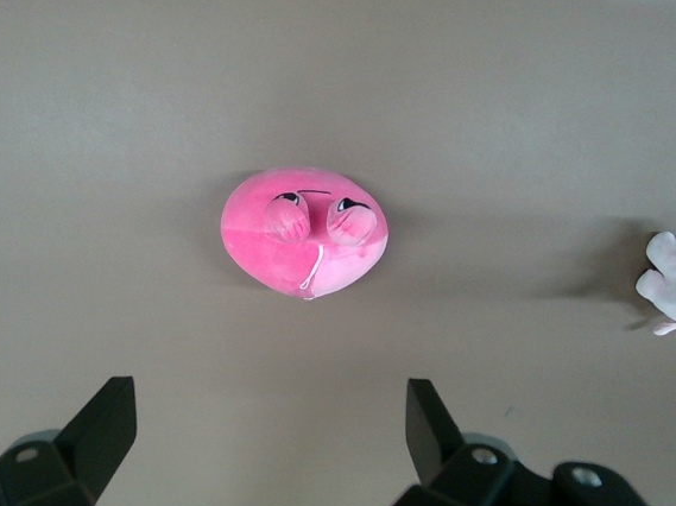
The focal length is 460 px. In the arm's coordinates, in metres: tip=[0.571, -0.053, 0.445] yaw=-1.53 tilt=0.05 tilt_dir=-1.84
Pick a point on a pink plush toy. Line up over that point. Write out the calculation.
Pink plush toy: at (304, 229)
Spot straight below the gripper: (276, 260)
Offset right in the image: about 0.028 m
Offset up in the image: about 0.037 m
Image right, in the arm's axes = (cos(yaw), sin(yaw)) = (cos(-1.53), sin(-1.53)) = (0.041, -0.999)
Image up, in the arm's axes = (-sin(yaw), cos(yaw)) = (0.999, 0.041)
Move = offset right * image right + offset up * image up = 0.028 * (0.041, -0.999) + 0.037 * (0.999, 0.041) = (0.038, -0.026) m
Goal = tip + move = (0.571, -0.053) + (0.038, -0.026) = (0.609, -0.079) m
Length of the move = sqrt(0.038^2 + (-0.026)^2) = 0.046 m
Lined up before the move (within 0.02 m)? 0.046 >= 0.02, so no
